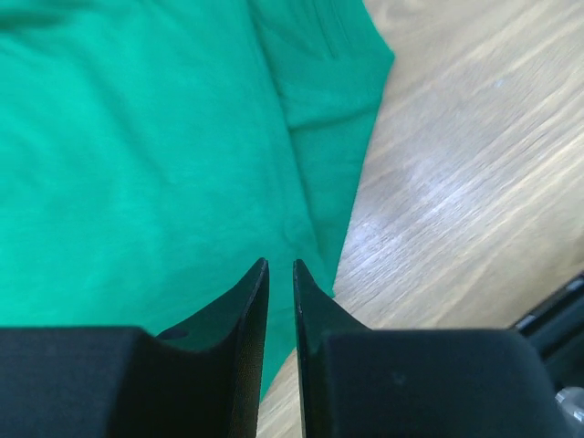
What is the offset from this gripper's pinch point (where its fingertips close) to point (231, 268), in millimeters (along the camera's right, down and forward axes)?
(-28, 6, 45)

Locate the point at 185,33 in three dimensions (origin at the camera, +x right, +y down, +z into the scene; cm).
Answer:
(-5.5, -9.7, 18.0)

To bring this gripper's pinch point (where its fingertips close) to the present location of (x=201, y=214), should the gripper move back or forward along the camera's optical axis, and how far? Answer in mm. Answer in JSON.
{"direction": "forward", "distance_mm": 41}

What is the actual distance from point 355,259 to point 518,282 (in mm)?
101

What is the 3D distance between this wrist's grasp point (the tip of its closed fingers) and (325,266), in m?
0.055

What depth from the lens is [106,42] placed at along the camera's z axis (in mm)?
178

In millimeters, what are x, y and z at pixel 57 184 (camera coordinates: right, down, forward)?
(-123, -20, 183)

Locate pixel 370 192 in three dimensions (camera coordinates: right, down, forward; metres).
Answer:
(0.042, -0.018, 0.201)

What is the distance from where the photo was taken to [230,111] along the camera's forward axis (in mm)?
185

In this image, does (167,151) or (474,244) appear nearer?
(167,151)

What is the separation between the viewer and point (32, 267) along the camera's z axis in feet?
0.602

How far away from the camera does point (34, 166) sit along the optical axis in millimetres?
181

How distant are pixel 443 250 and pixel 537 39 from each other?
0.134 metres

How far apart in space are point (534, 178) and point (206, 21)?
7.98 inches

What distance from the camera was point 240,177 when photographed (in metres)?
0.189

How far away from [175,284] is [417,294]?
136 millimetres

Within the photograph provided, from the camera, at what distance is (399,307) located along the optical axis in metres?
0.206

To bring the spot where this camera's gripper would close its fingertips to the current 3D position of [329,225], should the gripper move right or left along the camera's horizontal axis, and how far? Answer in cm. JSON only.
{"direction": "right", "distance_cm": 2.6}

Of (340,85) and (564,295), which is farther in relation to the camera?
(564,295)

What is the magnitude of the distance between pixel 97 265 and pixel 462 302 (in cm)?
20.5

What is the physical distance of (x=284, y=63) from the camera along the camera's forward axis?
188 millimetres

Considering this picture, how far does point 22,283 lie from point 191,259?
0.087m

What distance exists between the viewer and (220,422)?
6.6 cm

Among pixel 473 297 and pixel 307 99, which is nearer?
pixel 307 99

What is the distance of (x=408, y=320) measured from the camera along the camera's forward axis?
20.7 centimetres
